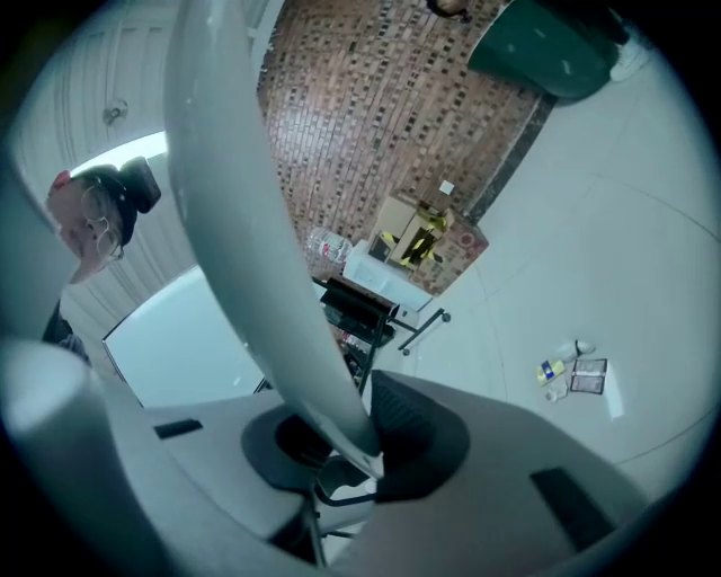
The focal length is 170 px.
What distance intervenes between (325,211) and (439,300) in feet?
4.702

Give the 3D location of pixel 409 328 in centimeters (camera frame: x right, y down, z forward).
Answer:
(38.5, 33.4, 124.9)

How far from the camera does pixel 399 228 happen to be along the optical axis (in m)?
1.213

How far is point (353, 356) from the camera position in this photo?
2286mm

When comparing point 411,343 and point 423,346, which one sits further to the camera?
point 411,343

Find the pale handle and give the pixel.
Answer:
[224,192]

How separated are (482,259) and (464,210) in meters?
0.535

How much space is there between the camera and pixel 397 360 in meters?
1.555

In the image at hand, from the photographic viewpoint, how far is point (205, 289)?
33.16 inches

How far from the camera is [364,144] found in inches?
46.47

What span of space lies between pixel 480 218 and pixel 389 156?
926mm

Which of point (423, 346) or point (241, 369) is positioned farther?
point (423, 346)

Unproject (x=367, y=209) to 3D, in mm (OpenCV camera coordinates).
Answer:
(82, -730, 1544)

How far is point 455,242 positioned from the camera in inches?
41.53

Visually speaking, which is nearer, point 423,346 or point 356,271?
point 423,346

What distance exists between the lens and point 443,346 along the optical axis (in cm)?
98.3

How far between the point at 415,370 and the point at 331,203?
1695 millimetres

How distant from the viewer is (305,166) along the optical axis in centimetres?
143.8
